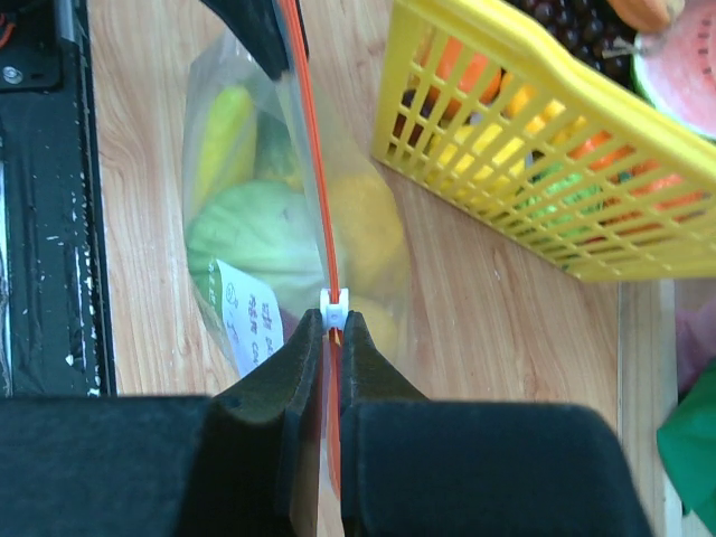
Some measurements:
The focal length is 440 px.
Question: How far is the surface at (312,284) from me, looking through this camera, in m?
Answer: 0.223 m

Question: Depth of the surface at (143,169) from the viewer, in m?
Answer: 0.392 m

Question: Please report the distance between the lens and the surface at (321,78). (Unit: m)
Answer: 0.440 m

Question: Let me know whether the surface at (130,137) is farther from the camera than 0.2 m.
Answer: Yes

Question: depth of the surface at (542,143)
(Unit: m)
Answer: 0.264 m

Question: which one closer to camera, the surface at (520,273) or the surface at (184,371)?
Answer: The surface at (184,371)

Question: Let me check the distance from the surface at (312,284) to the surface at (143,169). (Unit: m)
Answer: 0.258 m

